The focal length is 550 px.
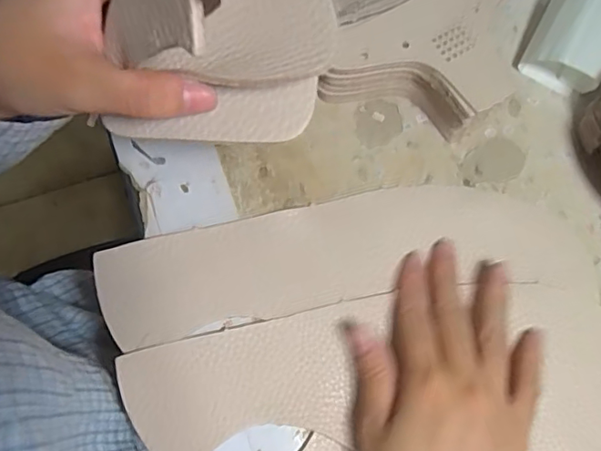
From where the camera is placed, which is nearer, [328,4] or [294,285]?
[328,4]

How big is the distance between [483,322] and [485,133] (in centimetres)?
12.9

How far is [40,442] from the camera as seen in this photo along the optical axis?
22.5cm

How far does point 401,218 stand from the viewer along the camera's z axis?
0.329m

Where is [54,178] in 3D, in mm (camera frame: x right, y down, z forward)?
(-563, -107, 1274)

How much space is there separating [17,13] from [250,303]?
0.179 meters

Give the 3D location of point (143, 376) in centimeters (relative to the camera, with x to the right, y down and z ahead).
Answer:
(-8.8, 8.6, 30.8)

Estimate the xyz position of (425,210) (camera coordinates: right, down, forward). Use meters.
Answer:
(0.077, -0.008, 0.330)

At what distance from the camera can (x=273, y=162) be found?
34.1 cm

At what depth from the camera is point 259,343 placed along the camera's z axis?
30.5cm

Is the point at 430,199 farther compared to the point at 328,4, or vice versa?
the point at 430,199

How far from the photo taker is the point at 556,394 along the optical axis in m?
0.300

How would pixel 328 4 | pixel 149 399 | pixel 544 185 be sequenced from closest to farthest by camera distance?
pixel 328 4 → pixel 149 399 → pixel 544 185

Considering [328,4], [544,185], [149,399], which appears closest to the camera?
[328,4]

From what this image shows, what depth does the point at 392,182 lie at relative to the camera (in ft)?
1.106

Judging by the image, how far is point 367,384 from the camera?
0.912 ft

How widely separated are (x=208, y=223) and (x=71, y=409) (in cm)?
12.4

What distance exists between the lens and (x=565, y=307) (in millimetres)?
316

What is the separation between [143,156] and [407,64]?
16.6 centimetres

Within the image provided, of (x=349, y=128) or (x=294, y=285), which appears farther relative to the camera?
(x=349, y=128)

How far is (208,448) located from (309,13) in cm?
22.4

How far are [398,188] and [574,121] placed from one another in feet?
0.411

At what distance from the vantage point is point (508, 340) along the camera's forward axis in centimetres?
28.4
